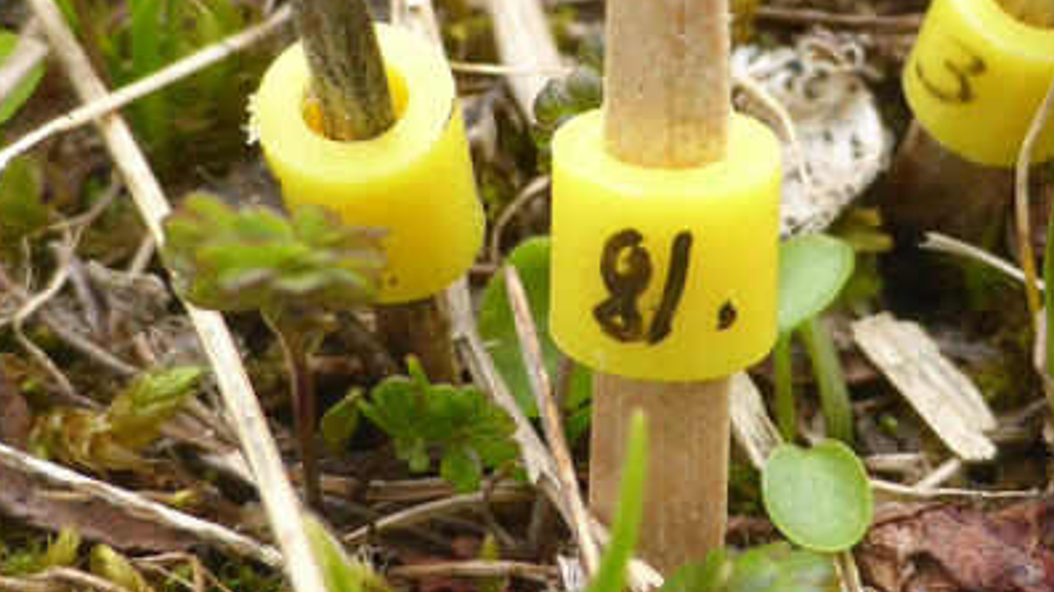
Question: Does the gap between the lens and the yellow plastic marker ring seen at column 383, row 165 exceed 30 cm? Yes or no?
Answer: No

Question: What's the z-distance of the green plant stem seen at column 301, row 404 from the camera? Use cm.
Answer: Around 13.0 cm

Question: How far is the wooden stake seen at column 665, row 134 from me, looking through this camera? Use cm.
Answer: Around 11.9 cm

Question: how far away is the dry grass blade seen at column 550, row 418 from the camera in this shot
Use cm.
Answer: Around 13.3 cm

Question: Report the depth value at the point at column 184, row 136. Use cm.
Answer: Around 15.6 cm

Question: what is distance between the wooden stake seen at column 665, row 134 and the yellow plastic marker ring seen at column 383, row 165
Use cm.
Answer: Around 1.5 cm

